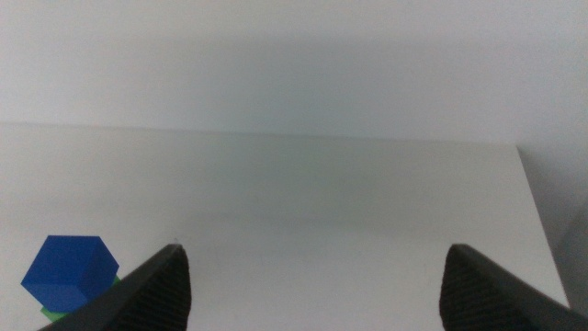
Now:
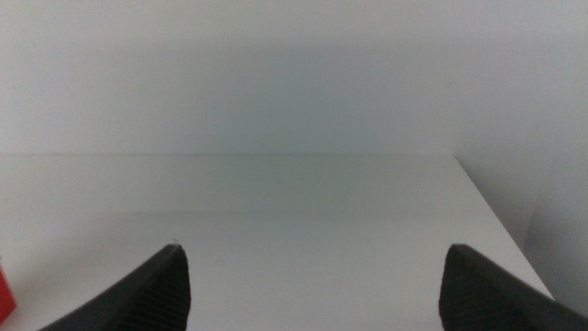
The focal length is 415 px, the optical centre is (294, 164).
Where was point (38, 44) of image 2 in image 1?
[113, 42]
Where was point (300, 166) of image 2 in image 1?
[366, 162]
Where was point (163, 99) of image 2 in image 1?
[234, 92]
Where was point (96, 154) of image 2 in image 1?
[174, 134]
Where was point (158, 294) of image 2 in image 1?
on the gripper
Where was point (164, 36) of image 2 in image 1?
[235, 37]
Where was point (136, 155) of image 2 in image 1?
[211, 142]
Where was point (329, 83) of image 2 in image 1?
[401, 82]
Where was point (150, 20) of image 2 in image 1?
[220, 22]
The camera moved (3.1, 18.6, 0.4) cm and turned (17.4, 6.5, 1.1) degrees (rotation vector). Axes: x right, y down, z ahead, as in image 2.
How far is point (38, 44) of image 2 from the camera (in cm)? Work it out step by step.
In image 1: (113, 42)
Lens distortion: small
Corrected for the turn = (113, 42) rotated by (-17.4, -6.5, -1.1) degrees = (61, 172)
Disparity in y = 172 - 44 = 128 px
Pixels from centre = 172 - 164 = 8 px
Depth = (focal length * move down - pixels from centre * move ahead) / disparity = (415 * 18.6 - 8 * 0.4) / 128 = (7719 - 3.2) / 128 = 7715.8 / 128 = 60.3 cm
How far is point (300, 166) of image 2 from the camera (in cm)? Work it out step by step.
In image 1: (366, 162)
Lens distortion: small
Corrected for the turn = (366, 162) rotated by (-17.4, -6.5, -1.1) degrees = (321, 290)
Disparity in y = 290 - 166 = 124 px
Pixels from centre = 290 - 164 = 126 px
Depth = (focal length * move down - pixels from centre * move ahead) / disparity = (415 * 18.6 - 126 * 0.4) / 124 = (7719 - 50.4) / 124 = 7668.6 / 124 = 61.8 cm
